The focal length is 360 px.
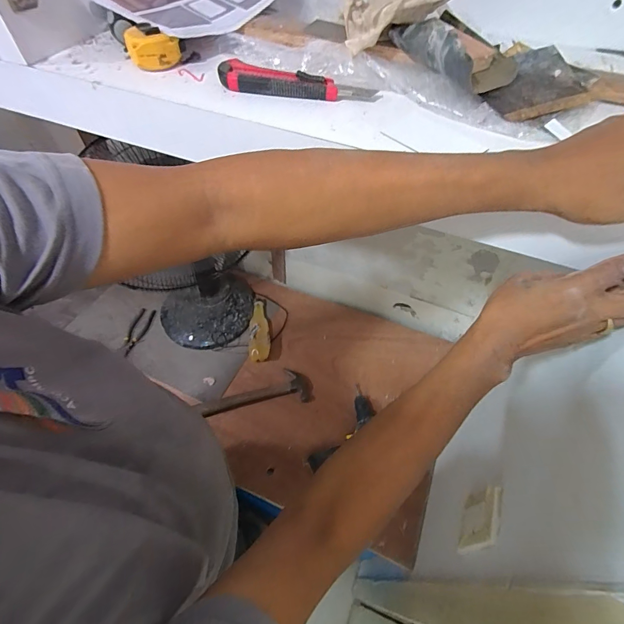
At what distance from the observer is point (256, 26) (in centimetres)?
47.0

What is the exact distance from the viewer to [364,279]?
3.555ft

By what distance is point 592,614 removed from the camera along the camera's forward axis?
261mm

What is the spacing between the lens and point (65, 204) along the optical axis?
219mm

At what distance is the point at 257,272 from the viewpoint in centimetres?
126.0

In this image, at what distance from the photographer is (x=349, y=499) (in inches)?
12.82

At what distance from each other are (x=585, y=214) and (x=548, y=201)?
2.8cm

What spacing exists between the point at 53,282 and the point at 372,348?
0.932m

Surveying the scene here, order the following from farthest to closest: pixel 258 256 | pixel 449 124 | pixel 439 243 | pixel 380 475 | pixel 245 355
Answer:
pixel 258 256 > pixel 245 355 > pixel 439 243 > pixel 449 124 > pixel 380 475

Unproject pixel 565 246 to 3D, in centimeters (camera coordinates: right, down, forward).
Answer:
(24.0, -6.2, 33.9)

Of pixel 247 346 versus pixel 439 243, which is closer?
pixel 439 243

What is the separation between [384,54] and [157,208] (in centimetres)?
35.7

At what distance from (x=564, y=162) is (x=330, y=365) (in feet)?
2.782

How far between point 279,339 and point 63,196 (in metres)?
0.893

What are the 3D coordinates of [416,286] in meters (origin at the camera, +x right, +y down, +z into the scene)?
(0.297, -0.073, 1.024)

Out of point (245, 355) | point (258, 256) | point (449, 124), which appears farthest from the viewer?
point (258, 256)

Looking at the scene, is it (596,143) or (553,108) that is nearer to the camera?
(596,143)

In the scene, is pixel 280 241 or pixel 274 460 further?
pixel 274 460

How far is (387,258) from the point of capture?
0.985 m

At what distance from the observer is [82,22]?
473 mm

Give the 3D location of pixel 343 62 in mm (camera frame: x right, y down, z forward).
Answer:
(35, -279, 401)

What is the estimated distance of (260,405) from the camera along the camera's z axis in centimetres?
98.7

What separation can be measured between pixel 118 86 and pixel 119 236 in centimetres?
28.9
